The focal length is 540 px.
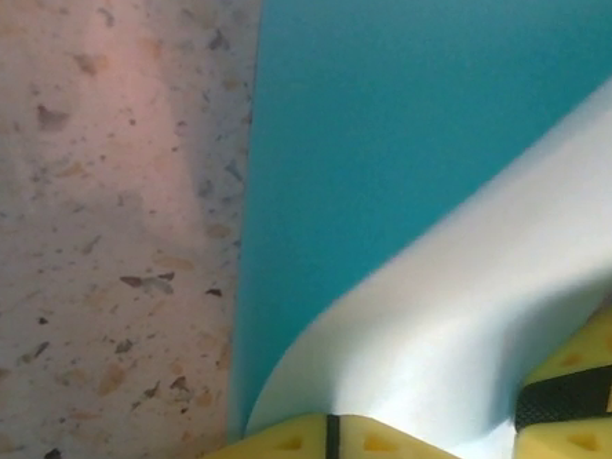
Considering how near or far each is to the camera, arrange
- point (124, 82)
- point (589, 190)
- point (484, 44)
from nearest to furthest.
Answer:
point (124, 82), point (484, 44), point (589, 190)

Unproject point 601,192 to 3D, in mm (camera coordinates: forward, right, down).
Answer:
(116, 66, -8)

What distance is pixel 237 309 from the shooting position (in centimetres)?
7.7

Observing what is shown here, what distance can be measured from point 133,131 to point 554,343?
10.9cm

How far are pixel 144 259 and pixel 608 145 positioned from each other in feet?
0.325

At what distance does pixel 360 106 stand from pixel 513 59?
0.107 feet

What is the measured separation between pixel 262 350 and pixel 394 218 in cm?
2.9

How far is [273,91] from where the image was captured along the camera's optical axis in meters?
0.070

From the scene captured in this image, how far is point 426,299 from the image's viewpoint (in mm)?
95

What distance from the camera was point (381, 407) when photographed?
0.099 meters

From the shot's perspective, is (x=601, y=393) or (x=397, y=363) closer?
(x=397, y=363)

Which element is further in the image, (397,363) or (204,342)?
(397,363)

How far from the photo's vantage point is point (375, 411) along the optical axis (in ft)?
0.323

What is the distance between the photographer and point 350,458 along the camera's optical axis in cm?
7.2

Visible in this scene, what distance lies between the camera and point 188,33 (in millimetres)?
63

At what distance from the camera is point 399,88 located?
79mm

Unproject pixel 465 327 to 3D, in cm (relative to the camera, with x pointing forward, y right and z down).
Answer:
(10.4, 3.1, 1.9)
